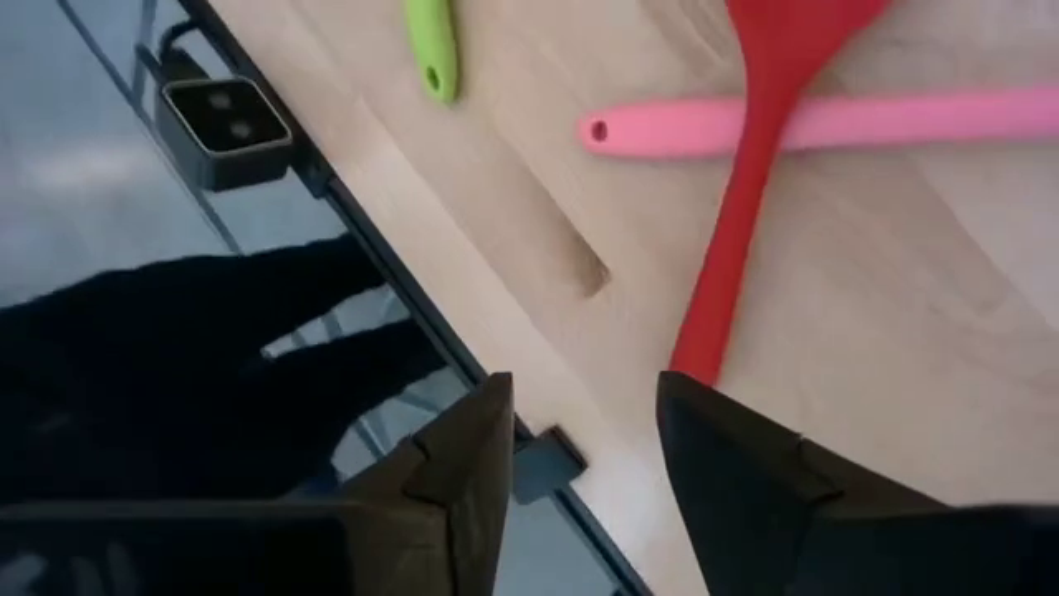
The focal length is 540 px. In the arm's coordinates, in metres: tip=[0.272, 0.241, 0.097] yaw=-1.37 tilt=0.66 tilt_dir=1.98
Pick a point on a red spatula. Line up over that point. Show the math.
Red spatula: pixel (753, 199)
Going straight down, the gripper lands at: (710, 272)
Error right in the image ≈ 0.007 m
Error up in the image ≈ 0.024 m
Image right, in the arm's axes = (cos(yaw), sin(yaw)) = (cos(-1.37), sin(-1.37)) = (0.199, -0.980)
Image up, in the arm's axes = (-sin(yaw), cos(yaw)) = (0.980, 0.199)
Move = error right * image right + error up * image up = 0.007 * (0.199, -0.980) + 0.024 * (0.980, 0.199) = (0.025, -0.002) m
New position = tip + move = (0.272, 0.241) + (0.025, -0.002) = (0.297, 0.239) m
Distance to move = sqrt(0.025^2 + (-0.002)^2) = 0.025 m
Lined up before the move (within 0.02 m)? 0.025 >= 0.02, so no
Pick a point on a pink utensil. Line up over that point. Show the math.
Pink utensil: pixel (828, 123)
Going straight down, the gripper lands at: (710, 272)
Error right in the image ≈ 0.019 m
Error up in the image ≈ 0.044 m
Image right, in the arm's axes = (cos(yaw), sin(yaw)) = (cos(-1.37), sin(-1.37)) = (0.199, -0.980)
Image up, in the arm's axes = (-sin(yaw), cos(yaw)) = (0.980, 0.199)
Move = error right * image right + error up * image up = 0.019 * (0.199, -0.980) + 0.044 * (0.980, 0.199) = (0.047, -0.010) m
New position = tip + move = (0.272, 0.241) + (0.047, -0.010) = (0.319, 0.231) m
Distance to move = sqrt(0.047^2 + (-0.010)^2) = 0.048 m
Lined up before the move (within 0.02 m)? 0.048 >= 0.02, so no
